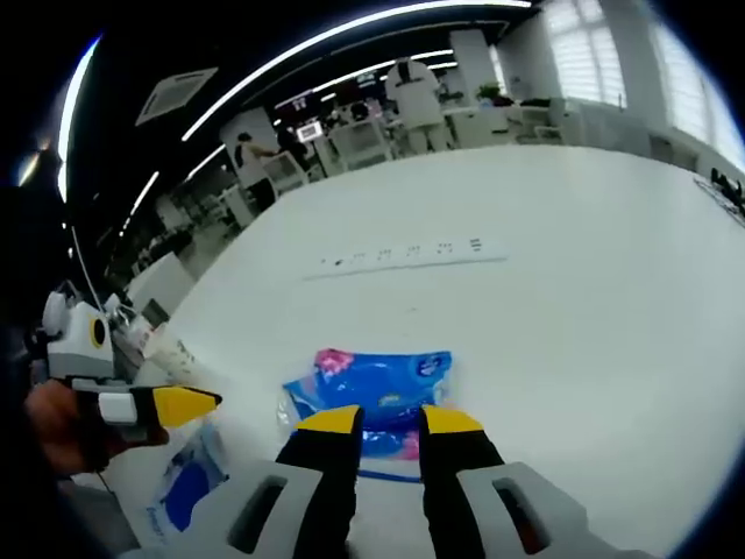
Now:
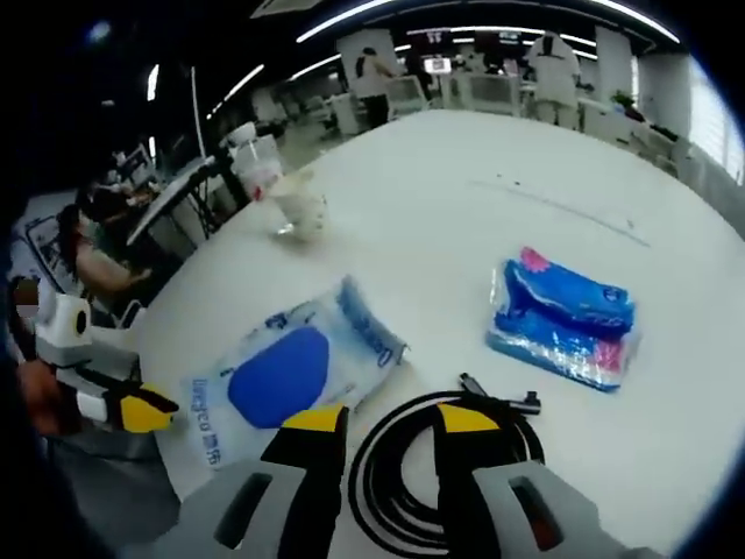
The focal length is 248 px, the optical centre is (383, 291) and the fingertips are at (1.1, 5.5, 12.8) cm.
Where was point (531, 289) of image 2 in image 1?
[313, 406]
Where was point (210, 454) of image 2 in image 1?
out of view
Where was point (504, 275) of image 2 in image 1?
[291, 397]
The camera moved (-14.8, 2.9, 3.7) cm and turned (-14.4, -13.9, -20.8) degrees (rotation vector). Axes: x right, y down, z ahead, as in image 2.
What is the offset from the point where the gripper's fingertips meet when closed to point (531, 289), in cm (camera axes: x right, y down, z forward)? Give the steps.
In image 1: (313, 406)
Lens distortion: too large to triangulate
Depth ≈ 17.0 cm
Right of the camera ≈ 11.6 cm
Down from the camera ≈ -0.1 cm
From the fingertips = (right, down, depth) - fingertips = (11.6, -0.1, 17.0) - (1.1, 5.5, 12.8) = (10.5, -5.6, 4.2) cm
If I closed now, would that point be between the fingertips? no
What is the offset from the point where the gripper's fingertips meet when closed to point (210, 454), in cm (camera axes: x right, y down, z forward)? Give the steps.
In image 1: out of view, so can't triangulate
Depth ≈ 13.9 cm
Right of the camera ≈ -15.2 cm
Down from the camera ≈ 14.3 cm
From the fingertips = (right, down, depth) - fingertips = (-15.2, 14.3, 13.9) - (1.1, 5.5, 12.8) = (-16.3, 8.8, 1.1) cm
If I closed now, would that point be between the fingertips? no
